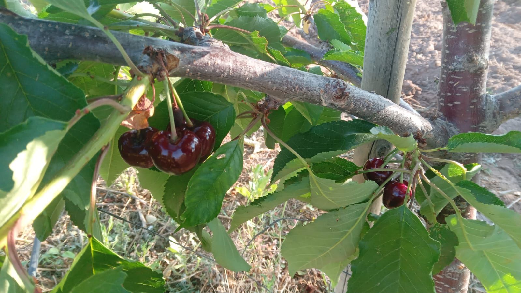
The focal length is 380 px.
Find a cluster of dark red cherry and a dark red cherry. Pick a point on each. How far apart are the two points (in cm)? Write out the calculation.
Cluster of dark red cherry: pixel (167, 149), depth ≈ 18.8 cm
Dark red cherry: pixel (175, 152), depth ≈ 18.8 cm
Offset across the image ≈ 0.4 cm
Depth offset = 18.8 - 18.8 = 0.0 cm
Total distance = √(offset across the image² + depth offset²) = √(0.4² + 0.0²) = 0.4 cm
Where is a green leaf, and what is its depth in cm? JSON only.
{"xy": [325, 141], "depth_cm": 24.4}
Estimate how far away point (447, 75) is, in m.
0.298
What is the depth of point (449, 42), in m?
0.292
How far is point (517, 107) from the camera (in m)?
0.286
